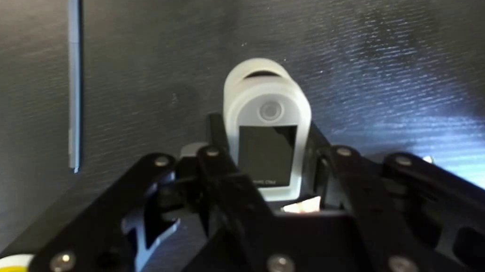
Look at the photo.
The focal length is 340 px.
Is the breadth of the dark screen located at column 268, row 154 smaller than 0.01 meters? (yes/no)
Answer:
no
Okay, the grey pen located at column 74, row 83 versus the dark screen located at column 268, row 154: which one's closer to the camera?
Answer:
the dark screen
